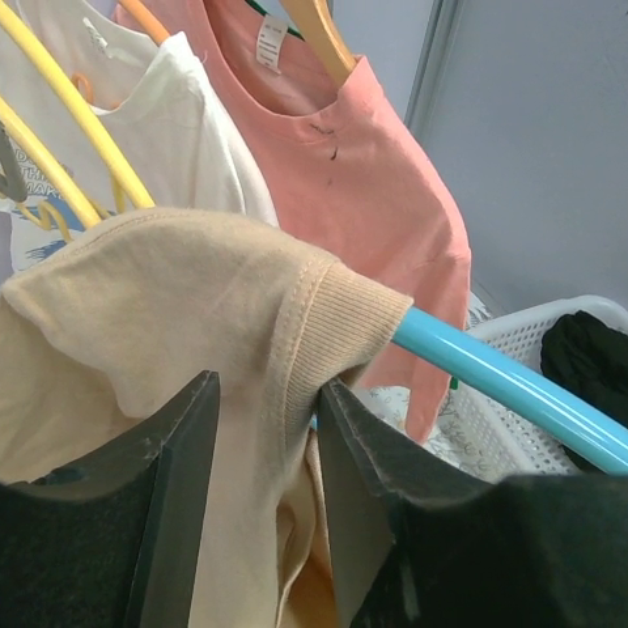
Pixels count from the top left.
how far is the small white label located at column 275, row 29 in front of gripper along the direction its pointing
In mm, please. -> 346 mm
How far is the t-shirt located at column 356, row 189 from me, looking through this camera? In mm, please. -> 393 mm
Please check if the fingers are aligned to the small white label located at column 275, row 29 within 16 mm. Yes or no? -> no
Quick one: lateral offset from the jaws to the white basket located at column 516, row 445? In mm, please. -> right by 245 mm
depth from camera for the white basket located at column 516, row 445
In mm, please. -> 503 mm
